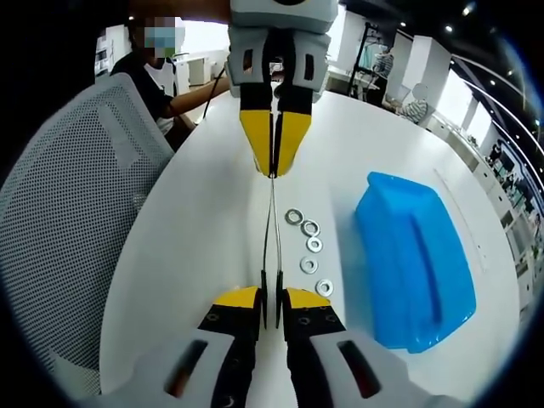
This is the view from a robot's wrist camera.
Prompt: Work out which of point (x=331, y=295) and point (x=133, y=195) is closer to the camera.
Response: point (x=331, y=295)

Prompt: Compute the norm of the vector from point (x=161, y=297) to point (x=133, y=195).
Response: 0.141 meters

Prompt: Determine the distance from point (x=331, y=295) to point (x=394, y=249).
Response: 0.064 meters

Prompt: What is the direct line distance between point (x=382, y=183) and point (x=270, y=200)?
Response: 0.122 meters

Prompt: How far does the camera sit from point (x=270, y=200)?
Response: 0.191 meters

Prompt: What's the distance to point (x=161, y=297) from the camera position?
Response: 0.113 meters

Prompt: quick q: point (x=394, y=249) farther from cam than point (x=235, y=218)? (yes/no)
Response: no

